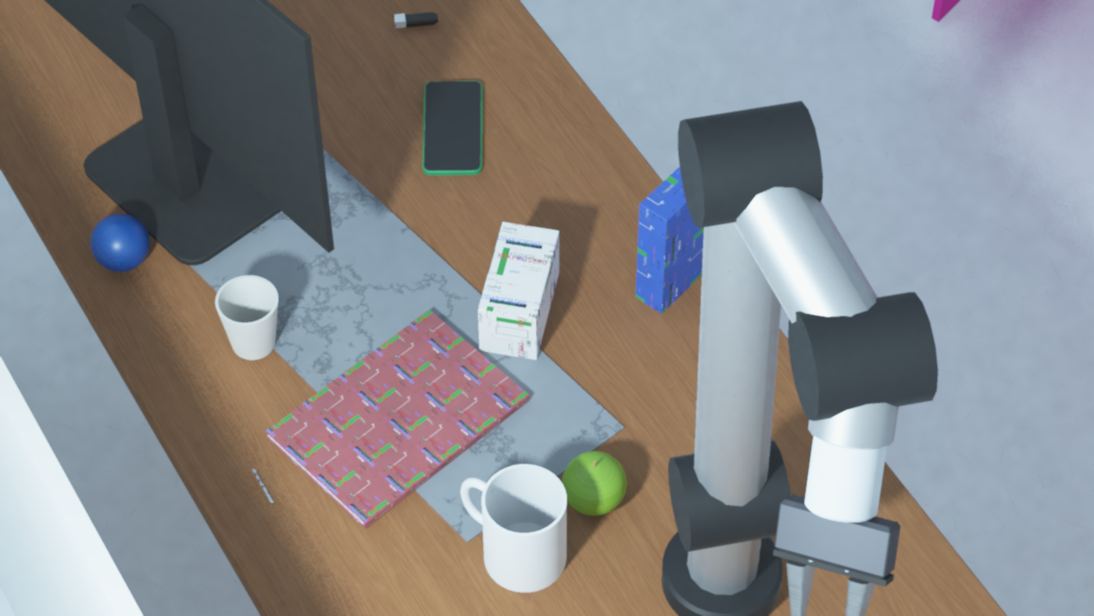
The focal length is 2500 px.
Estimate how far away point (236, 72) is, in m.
2.644
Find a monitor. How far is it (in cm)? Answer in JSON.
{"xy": [227, 102], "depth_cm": 271.0}
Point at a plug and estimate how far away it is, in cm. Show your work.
Pixel: (416, 19)
Edges: (394, 21), (437, 17)
Span in the image = √((437 - 394)² + (21 - 17)²) = 43 px
Physical span ≈ 5.3 cm
Distance from the camera = focal length × physical span / span in the image = 2500 × 5.3 / 43 = 308.1 cm
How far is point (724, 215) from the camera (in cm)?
211.1
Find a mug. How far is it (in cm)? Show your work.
Pixel: (521, 526)
Edges: (506, 468), (540, 588)
Span in the image = √((540 - 506)² + (588 - 468)²) = 125 px
Physical span ≈ 13.2 cm
Distance from the camera = focal length × physical span / span in the image = 2500 × 13.2 / 125 = 264.0 cm
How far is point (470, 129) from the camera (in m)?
2.990
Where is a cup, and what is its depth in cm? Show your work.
Pixel: (248, 315)
Edges: (246, 275), (246, 359)
Span in the image = 359 - 275 = 84 px
Physical span ≈ 9.3 cm
Distance from the camera = focal length × physical span / span in the image = 2500 × 9.3 / 84 = 276.8 cm
